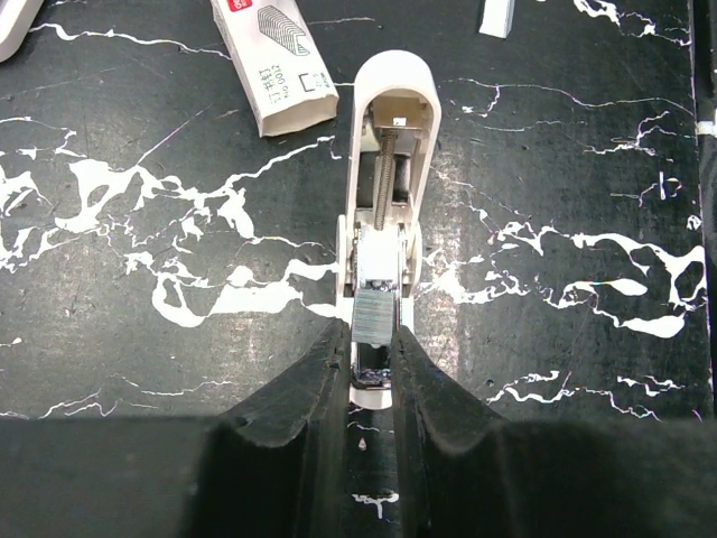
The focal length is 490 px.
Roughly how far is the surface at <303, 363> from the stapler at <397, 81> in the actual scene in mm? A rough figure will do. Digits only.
70

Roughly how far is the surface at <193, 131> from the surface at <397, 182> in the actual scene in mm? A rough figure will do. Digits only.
88

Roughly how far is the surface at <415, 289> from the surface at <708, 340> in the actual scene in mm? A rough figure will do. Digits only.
122

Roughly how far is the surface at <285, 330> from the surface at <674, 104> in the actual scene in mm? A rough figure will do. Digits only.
193

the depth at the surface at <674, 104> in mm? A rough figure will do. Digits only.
206

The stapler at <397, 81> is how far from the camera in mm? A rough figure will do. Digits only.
116

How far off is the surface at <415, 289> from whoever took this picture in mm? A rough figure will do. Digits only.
182

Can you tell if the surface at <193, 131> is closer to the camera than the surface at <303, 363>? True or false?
False.

